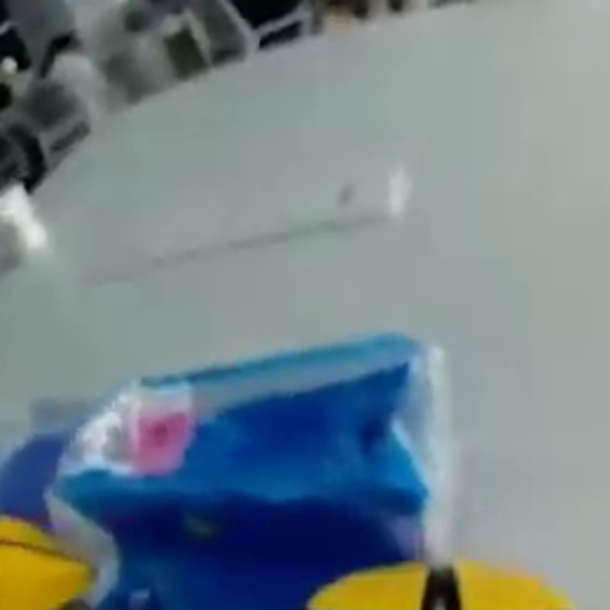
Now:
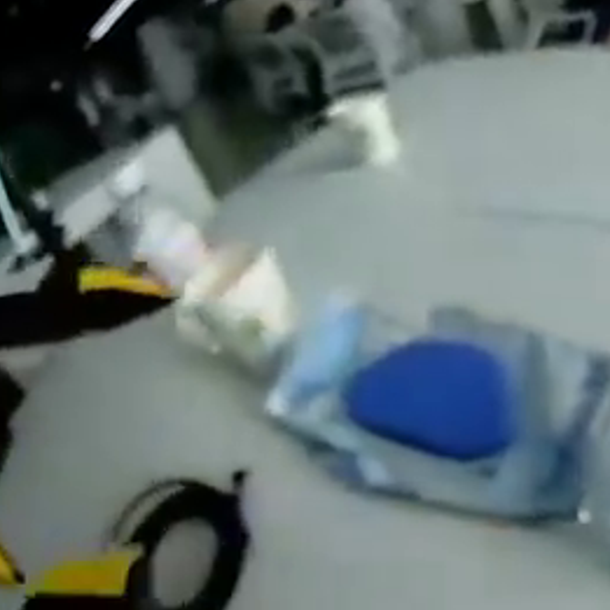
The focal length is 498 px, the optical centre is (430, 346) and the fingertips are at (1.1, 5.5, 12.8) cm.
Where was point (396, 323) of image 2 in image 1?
[12, 429]
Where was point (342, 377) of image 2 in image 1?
out of view
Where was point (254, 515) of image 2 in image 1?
out of view
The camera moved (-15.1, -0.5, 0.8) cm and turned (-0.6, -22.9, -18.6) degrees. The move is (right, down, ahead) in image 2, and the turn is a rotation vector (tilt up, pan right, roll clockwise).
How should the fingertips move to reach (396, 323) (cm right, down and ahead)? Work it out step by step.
Same point in image 1: (12, 429)
Lens distortion: too large to triangulate
Estimated depth ≈ 34.1 cm
Right of the camera = (x - centre x) · depth / focal length = (396 - 430) · 34.1 / 498 = -2.3 cm
Down from the camera = (y - centre y) · depth / focal length = (323 - 346) · 34.1 / 498 = -1.6 cm
Offset = (right, down, depth) - fingertips = (-2.3, -1.6, 34.1) - (1.1, 5.5, 12.8) = (-3.4, -7.1, 21.3) cm
Is that point where the fingertips would close? no
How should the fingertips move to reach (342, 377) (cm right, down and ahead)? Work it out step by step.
Same point in image 1: out of view, so can't triangulate
Estimated depth ≈ 32.3 cm
Right of the camera = (x - centre x) · depth / focal length = (342 - 430) · 32.3 / 498 = -5.7 cm
Down from the camera = (y - centre y) · depth / focal length = (377 - 346) · 32.3 / 498 = 2.0 cm
Offset = (right, down, depth) - fingertips = (-5.7, 2.0, 32.3) - (1.1, 5.5, 12.8) = (-6.8, -3.5, 19.5) cm
Is that point where the fingertips would close? no
